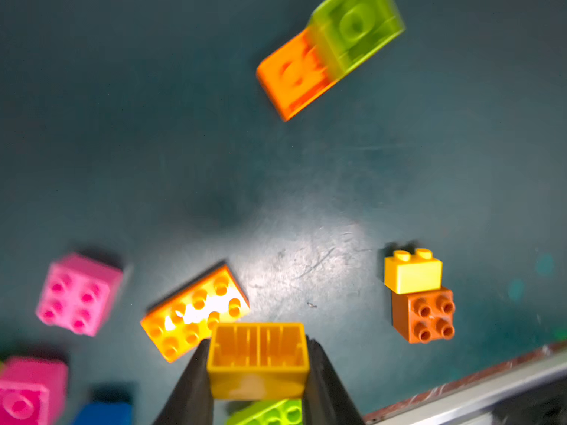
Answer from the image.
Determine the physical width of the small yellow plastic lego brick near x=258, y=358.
It measures about 1.3 inches.
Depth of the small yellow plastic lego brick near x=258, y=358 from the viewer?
3.3 inches or so.
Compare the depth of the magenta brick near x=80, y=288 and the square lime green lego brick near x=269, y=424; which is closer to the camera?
Should be the magenta brick.
